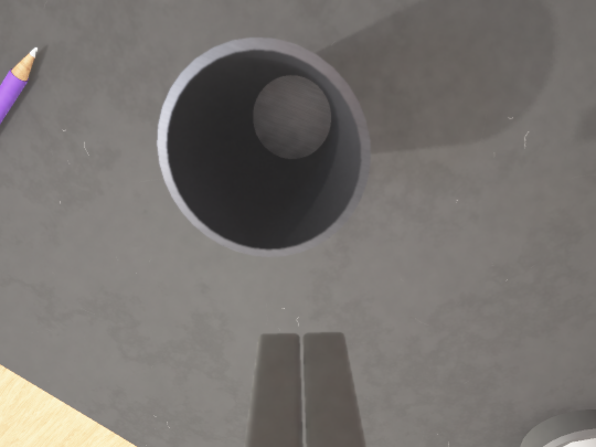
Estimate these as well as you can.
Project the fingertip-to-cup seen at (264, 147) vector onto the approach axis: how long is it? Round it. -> 6 in
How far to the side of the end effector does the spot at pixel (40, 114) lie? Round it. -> Left: 6 in
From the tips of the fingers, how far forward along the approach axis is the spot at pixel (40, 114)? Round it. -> 7 in
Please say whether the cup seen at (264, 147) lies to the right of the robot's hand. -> No
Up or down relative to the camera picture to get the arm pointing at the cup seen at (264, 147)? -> Up
